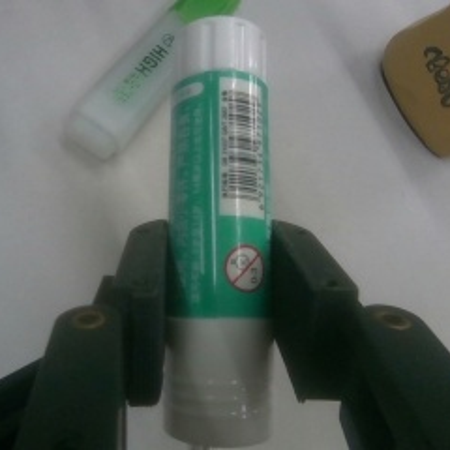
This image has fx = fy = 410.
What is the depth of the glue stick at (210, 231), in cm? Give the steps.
Actual size ~ 1.9 cm
Endpoints: (170, 231), (268, 233)
Size in pixels = sqrt((268 - 170)**2 + (233 - 231)**2) = 98 px
Distance = focal length * actual size / size in pixels = 410 * 1.9 / 98 = 7.9 cm
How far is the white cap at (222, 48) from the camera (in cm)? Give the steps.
Actual size ~ 1.8 cm
Endpoints: (180, 48), (265, 48)
Size in pixels = 265 - 180 = 85 px
Distance = focal length * actual size / size in pixels = 410 * 1.8 / 85 = 8.7 cm
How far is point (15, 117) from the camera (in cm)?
16.5
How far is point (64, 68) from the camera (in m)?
0.179
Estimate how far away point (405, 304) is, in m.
0.192
